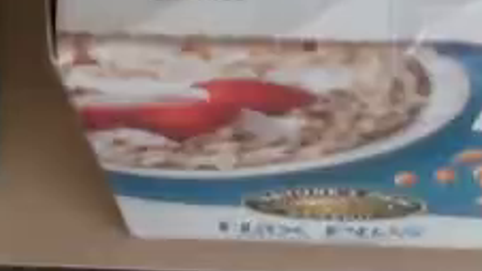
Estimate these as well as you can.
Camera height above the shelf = 17 in
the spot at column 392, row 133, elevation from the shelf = 6 in
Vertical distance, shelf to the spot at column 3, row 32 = 0 in
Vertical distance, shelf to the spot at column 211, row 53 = 8 in
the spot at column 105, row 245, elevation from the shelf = 0 in
